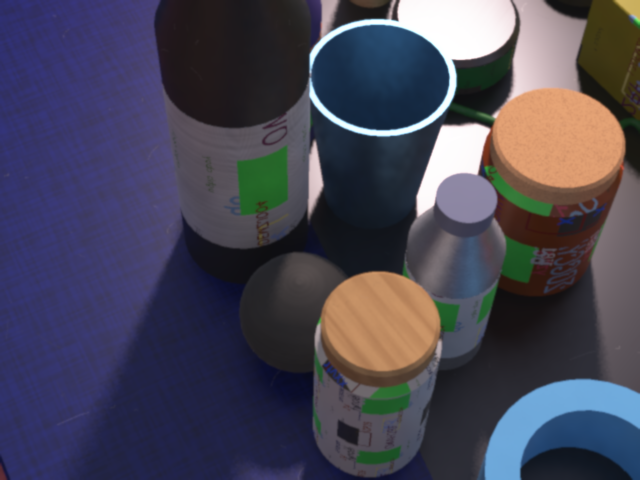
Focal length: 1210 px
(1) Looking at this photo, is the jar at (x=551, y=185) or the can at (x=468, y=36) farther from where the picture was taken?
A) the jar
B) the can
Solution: B
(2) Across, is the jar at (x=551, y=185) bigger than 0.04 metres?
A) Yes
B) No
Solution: A
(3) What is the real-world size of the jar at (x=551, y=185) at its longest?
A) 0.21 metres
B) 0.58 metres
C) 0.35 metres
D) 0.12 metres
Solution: D
